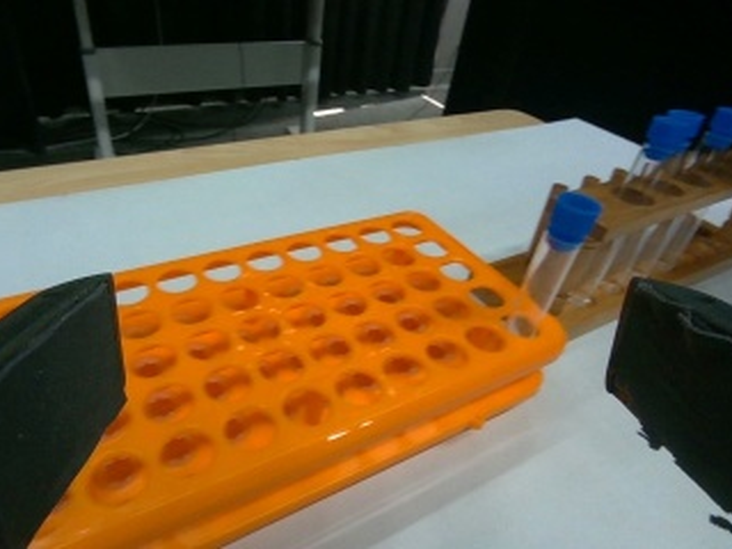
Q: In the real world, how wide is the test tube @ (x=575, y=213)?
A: Looks like 1.4 centimetres.
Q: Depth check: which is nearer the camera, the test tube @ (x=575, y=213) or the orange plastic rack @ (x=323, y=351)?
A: The test tube is nearer.
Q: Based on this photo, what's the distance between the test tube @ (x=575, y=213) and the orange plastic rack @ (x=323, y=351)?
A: Estimated: 11.1 centimetres.
